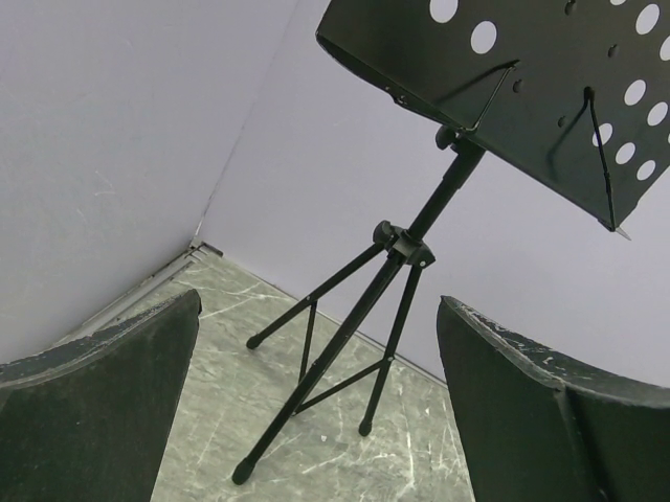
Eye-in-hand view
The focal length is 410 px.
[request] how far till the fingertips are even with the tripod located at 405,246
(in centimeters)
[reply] 20.1 cm in the pointing direction.
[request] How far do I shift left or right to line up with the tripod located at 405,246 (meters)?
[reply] From here, 0.079 m to the right.
